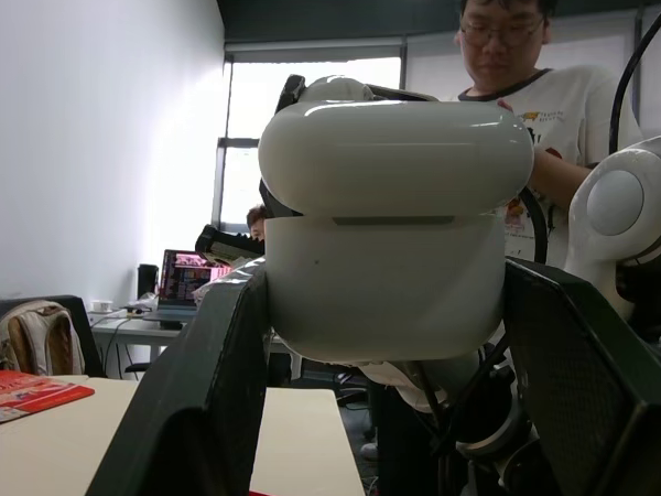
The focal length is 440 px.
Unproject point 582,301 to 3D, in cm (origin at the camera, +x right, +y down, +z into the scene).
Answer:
(4.2, 0.9, 7.1)

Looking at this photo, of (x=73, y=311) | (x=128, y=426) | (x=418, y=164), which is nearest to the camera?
(x=128, y=426)

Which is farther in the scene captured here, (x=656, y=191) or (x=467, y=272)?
(x=656, y=191)

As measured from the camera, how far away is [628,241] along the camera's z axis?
0.251 meters

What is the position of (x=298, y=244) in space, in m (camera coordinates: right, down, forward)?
(-0.007, -0.001, 0.093)

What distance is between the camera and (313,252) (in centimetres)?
9.2

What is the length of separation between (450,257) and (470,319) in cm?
1.3

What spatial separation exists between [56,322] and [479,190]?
1.204 metres

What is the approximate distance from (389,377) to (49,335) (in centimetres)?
100.0

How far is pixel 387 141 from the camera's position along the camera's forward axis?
0.079 m

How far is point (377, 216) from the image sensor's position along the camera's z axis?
9.1 centimetres

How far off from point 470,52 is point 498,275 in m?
0.892

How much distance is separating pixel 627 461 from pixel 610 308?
23 mm

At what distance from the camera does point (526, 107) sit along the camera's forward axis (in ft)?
2.754

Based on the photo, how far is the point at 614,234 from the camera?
25.8 cm

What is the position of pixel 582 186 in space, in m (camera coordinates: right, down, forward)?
(0.171, -0.042, 0.289)

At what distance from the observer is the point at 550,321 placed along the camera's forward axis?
0.250 feet

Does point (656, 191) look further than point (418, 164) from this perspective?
Yes

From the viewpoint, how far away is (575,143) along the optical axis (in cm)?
81.0

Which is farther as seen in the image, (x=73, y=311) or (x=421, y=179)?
(x=73, y=311)

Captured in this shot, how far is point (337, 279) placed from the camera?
91 millimetres

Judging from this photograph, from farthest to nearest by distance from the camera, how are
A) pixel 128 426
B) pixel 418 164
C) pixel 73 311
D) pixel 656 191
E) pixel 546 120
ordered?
1. pixel 73 311
2. pixel 546 120
3. pixel 656 191
4. pixel 418 164
5. pixel 128 426

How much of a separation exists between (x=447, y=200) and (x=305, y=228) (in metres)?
0.030
